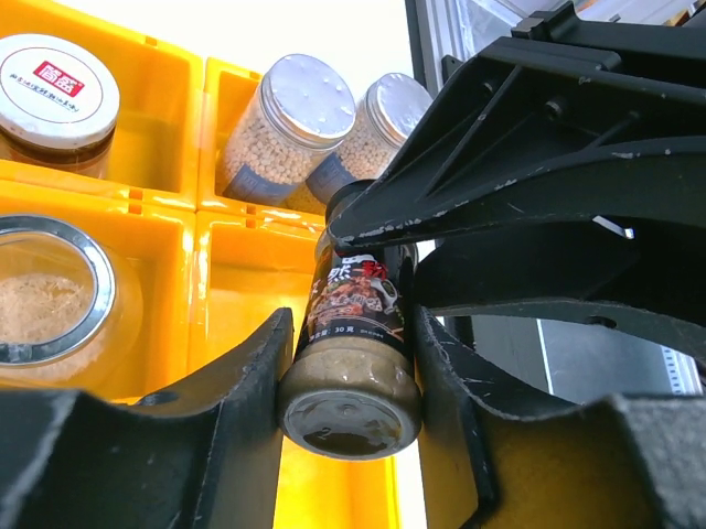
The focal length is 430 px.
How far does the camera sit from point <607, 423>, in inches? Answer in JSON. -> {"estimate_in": 1.5}
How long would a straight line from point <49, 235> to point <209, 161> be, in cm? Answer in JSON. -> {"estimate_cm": 11.1}
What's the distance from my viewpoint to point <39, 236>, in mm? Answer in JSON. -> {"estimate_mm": 197}
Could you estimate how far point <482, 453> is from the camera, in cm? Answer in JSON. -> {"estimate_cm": 6.4}
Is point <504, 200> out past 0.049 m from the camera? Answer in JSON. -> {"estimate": true}
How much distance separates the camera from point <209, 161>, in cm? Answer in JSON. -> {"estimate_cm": 28.3}
